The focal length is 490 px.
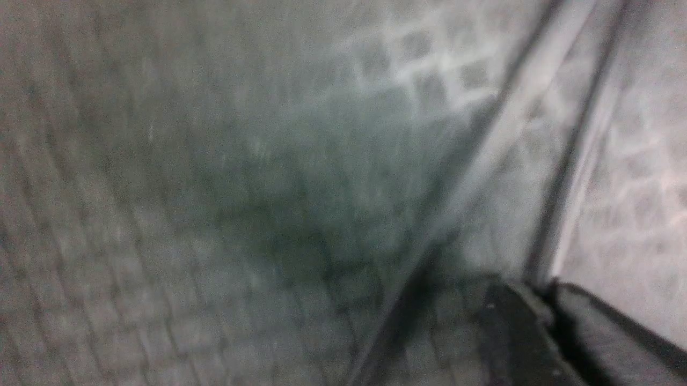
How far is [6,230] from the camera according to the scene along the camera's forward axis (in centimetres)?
11.9

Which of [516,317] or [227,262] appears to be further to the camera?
[227,262]

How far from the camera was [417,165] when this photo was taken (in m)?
0.118

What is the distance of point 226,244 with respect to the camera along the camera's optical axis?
0.120 metres

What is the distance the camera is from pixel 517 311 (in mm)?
98

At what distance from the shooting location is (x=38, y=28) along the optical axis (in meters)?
0.113

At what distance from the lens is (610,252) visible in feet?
0.389

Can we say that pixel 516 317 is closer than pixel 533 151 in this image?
Yes

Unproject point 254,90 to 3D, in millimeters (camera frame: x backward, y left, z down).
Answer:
(-114, 23, -26)

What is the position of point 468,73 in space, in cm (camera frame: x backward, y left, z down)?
(-11.4, -2.7, -3.0)

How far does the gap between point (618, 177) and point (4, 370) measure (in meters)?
0.161

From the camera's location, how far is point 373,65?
0.112 meters

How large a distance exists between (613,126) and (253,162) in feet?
0.283

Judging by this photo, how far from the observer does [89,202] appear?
118 mm

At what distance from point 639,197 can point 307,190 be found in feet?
0.263

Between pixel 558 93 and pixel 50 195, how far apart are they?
0.125 meters

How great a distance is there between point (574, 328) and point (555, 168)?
0.042 metres

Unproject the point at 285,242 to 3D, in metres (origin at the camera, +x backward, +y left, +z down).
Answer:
(-0.119, 0.017, 0.010)

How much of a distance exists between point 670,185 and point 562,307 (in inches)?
1.71

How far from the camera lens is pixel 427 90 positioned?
11.3cm
